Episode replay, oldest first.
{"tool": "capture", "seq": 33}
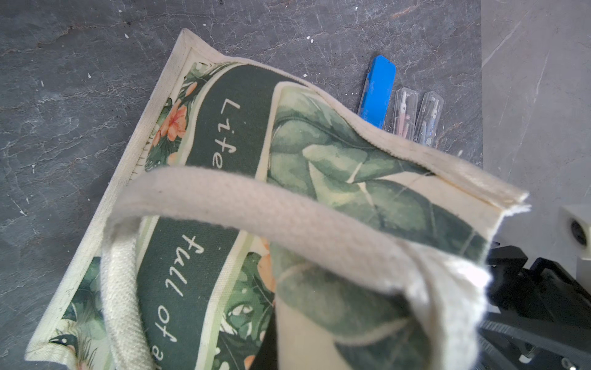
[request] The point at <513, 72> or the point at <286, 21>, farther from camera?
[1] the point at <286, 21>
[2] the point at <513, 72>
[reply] 2
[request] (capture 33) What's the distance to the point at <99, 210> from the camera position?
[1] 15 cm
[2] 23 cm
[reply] 2
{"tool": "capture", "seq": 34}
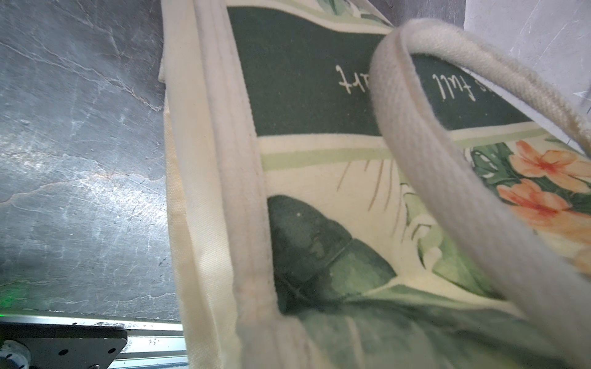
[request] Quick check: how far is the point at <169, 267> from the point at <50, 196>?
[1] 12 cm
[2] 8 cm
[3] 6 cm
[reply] 1
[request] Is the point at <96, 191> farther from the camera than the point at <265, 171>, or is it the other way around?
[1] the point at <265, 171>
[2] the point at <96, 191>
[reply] 2
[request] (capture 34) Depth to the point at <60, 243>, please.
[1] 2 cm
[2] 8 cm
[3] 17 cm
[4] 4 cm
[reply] 3
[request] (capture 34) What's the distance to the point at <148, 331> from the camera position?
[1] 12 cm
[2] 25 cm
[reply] 2
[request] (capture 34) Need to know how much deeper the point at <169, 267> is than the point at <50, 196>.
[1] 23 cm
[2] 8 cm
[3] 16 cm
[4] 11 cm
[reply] 2
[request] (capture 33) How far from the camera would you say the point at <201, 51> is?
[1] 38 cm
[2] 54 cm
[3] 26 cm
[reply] 3
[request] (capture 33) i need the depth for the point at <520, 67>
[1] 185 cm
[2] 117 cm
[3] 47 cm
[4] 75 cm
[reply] 3
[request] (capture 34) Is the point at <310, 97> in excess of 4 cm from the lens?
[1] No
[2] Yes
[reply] 2
